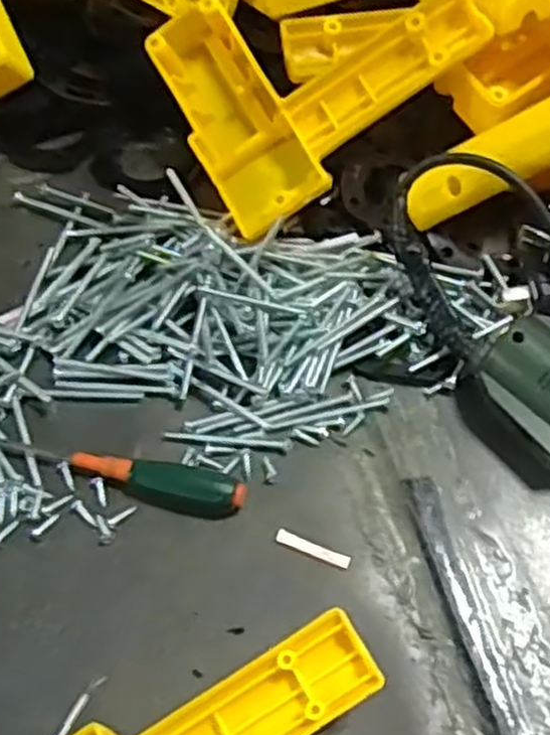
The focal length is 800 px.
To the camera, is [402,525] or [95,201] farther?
[95,201]

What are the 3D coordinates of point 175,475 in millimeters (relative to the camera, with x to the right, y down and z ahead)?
(-43, 48, 360)

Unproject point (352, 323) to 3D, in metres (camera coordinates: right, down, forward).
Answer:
(0.037, -0.020, 0.385)

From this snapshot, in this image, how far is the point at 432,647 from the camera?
0.319m

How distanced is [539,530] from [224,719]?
15.6 cm

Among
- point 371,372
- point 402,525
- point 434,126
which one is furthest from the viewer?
point 434,126

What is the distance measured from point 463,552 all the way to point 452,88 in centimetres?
22.8

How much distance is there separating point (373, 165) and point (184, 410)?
0.158 metres

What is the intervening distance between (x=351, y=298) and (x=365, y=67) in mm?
109

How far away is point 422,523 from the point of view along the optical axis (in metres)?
0.347

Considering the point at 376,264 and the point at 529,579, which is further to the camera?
the point at 376,264

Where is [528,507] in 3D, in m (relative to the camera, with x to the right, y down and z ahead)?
(0.113, 0.063, 0.346)

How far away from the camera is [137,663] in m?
0.328

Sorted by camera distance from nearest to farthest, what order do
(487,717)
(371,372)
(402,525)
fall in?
(487,717) → (402,525) → (371,372)

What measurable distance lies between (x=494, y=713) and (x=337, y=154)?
272mm

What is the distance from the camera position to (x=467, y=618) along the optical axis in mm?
323

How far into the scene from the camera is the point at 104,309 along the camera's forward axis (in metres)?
0.397

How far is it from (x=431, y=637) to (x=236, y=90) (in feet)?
0.920

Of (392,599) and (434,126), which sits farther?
(434,126)

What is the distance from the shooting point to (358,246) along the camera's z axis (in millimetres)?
404

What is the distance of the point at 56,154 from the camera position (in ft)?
1.522

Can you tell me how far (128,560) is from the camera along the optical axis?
0.350 metres

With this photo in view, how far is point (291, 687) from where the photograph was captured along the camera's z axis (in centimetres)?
29.3
